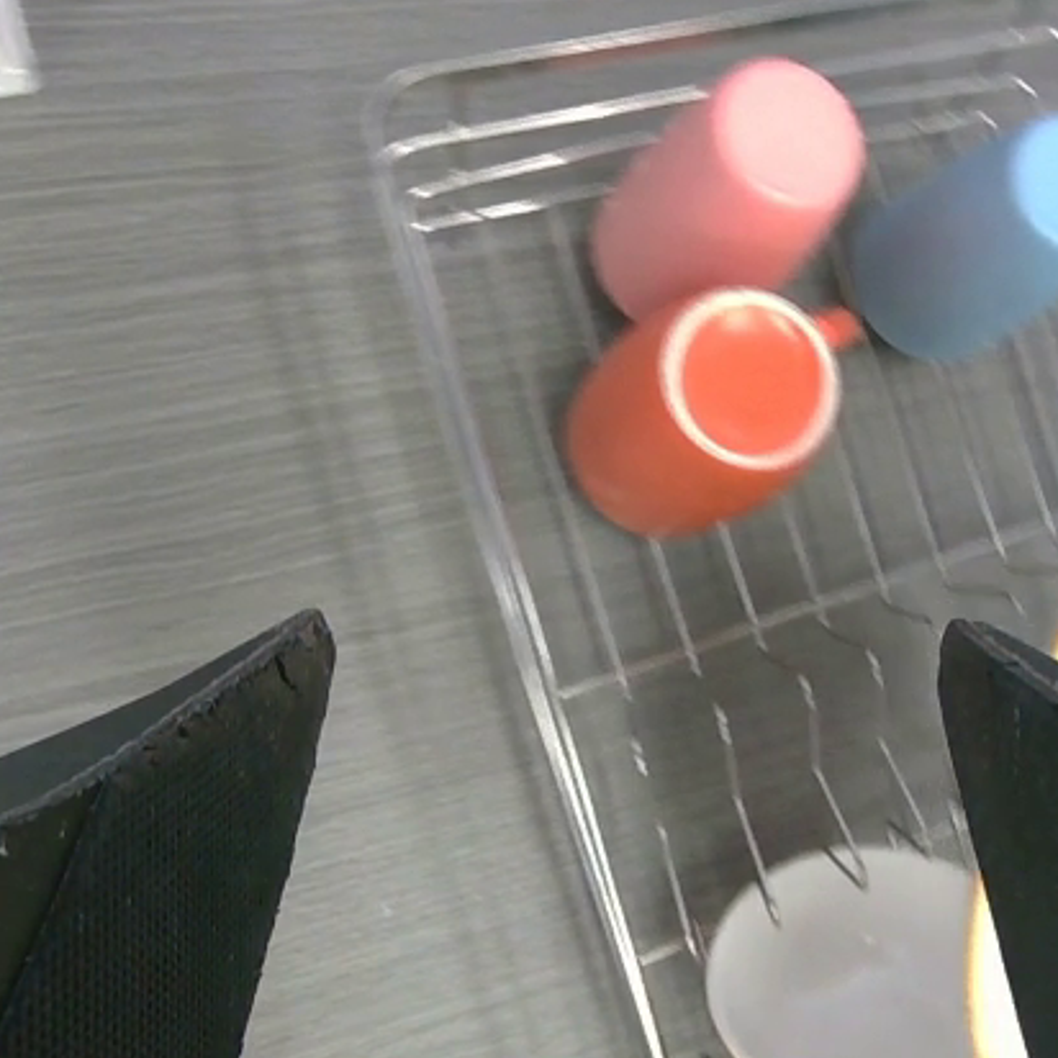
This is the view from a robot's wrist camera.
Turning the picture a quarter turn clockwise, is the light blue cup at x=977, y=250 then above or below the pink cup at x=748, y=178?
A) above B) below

B

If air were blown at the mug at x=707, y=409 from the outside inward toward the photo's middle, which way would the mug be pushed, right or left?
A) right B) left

B

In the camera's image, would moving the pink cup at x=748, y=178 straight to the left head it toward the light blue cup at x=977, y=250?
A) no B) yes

A

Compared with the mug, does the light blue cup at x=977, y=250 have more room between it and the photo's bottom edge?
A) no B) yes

B

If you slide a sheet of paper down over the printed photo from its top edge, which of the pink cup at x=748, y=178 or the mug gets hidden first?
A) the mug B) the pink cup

B

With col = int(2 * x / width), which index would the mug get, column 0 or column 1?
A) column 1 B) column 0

A

